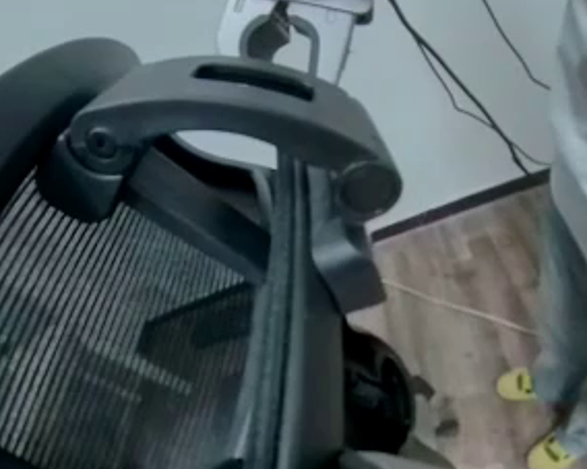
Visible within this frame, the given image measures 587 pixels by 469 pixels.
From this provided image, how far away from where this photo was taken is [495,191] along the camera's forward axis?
1.313m

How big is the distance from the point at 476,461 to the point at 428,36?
1.383 metres

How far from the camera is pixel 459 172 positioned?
4.275 ft

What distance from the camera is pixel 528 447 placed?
0.660m

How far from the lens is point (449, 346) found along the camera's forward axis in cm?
100.2

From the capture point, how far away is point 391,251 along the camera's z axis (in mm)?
1423

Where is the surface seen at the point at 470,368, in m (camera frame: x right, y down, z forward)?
(0.607, 0.428, 0.913)

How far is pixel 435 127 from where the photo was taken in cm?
119.0

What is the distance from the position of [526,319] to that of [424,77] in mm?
924

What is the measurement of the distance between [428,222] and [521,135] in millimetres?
557

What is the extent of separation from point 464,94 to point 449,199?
1.519 feet

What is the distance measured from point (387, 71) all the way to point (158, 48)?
769 mm

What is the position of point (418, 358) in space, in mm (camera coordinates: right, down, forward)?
(461, 433, 1029)

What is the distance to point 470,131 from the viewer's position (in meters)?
1.199

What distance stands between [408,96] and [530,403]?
44.10 inches

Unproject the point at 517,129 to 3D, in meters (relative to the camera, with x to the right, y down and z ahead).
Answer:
(0.921, -0.475, 1.171)

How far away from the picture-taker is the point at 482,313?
40.21 inches

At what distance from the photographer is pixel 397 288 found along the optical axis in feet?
4.192
